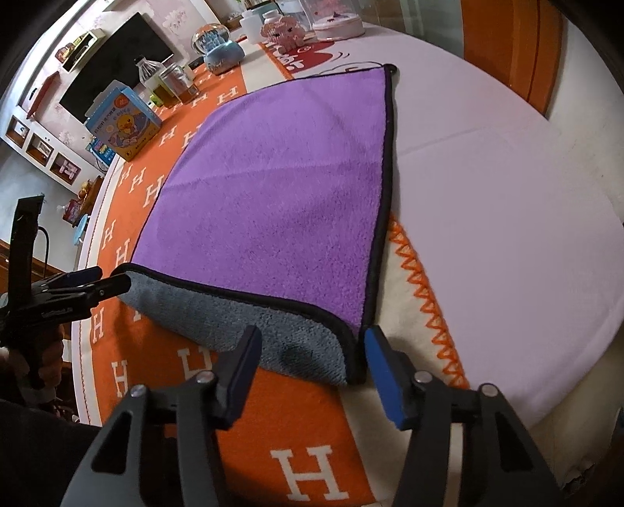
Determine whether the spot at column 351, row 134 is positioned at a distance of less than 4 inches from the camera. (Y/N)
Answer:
N.
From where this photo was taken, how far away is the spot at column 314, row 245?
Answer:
Its depth is about 6.4 inches.
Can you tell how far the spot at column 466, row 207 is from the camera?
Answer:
Looks like 5.5 inches.
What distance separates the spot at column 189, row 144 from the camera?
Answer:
It's about 11.2 inches away.
